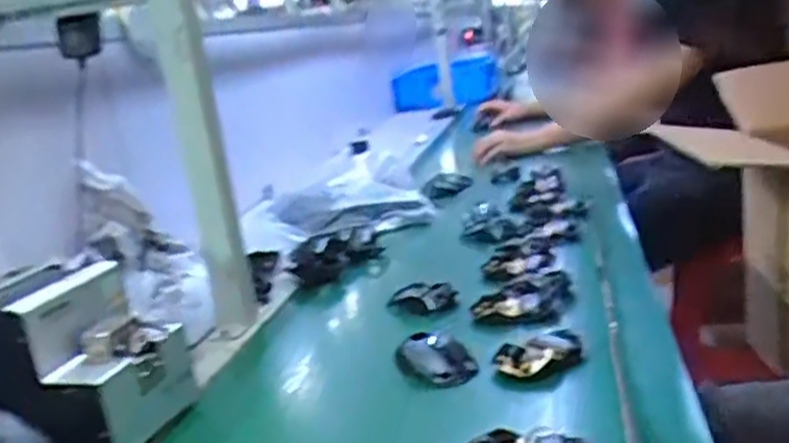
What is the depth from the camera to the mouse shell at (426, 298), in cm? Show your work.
Opposite edges: (388, 302), (457, 302)
Real size across the view ≈ 8.3 cm
Apparent size = 457 - 388 = 69 px
Focal length ≈ 760 px
Depth = focal length × real size / apparent size = 760 × 8.3 / 69 = 91.4 cm
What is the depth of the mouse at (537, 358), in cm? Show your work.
Opposite edges: (496, 369), (582, 344)
Real size across the view ≈ 8.3 cm
Apparent size = √((582 - 496)² + (369 - 344)²) = 90 px
Depth = focal length × real size / apparent size = 760 × 8.3 / 90 = 70.1 cm
